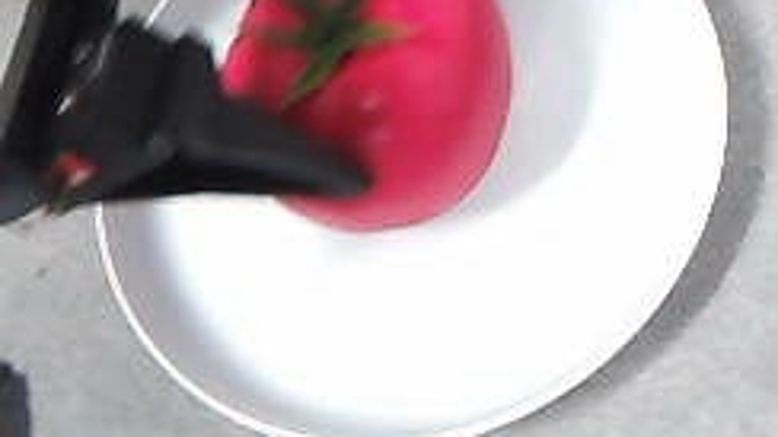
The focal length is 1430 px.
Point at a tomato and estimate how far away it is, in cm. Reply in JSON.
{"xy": [377, 46], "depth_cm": 35.7}
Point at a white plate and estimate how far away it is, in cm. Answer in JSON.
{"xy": [447, 326], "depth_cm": 39.1}
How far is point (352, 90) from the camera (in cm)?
35.5
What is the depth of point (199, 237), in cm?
42.0
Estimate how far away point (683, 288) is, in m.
0.385
